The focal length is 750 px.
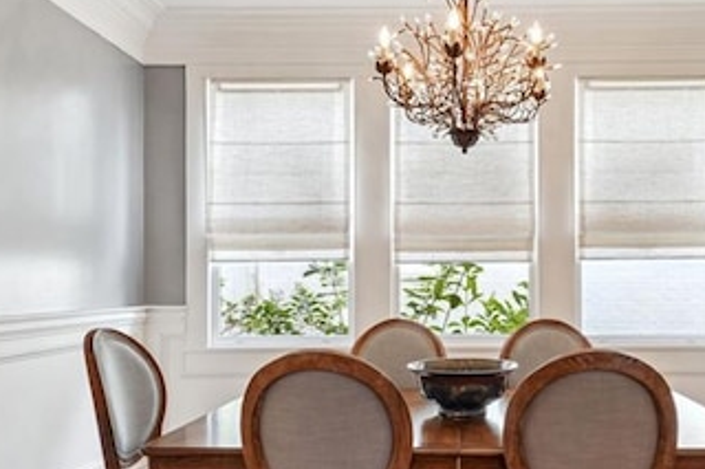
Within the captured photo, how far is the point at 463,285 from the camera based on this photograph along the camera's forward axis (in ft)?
13.5

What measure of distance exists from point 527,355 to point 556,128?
144 centimetres

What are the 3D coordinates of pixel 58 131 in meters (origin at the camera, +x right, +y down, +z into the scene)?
(-1.25, -0.44, 3.52)

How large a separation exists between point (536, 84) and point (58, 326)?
225 cm

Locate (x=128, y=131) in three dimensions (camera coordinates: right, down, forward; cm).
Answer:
(-115, -54, 421)

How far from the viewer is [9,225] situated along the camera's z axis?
3.15m

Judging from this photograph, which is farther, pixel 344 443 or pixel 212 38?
pixel 212 38

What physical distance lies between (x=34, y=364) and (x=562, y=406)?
232 cm

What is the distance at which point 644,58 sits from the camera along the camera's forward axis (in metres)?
3.94

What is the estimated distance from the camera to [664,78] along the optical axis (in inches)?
155

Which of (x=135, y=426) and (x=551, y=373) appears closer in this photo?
(x=551, y=373)

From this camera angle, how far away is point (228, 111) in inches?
172

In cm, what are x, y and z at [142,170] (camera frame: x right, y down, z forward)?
(-113, -34, 436)

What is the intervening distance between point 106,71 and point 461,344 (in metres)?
2.27

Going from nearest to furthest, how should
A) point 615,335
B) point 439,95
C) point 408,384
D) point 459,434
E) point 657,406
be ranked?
point 657,406
point 459,434
point 439,95
point 408,384
point 615,335

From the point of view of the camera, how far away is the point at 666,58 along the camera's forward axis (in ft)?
12.9

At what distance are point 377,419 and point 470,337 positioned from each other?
7.32 feet

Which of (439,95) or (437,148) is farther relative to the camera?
(437,148)

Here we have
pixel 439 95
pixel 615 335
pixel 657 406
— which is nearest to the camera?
pixel 657 406

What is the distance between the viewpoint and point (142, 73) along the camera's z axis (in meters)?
4.39

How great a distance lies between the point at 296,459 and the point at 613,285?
2598 millimetres

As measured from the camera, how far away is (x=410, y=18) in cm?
407

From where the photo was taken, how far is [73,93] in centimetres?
366
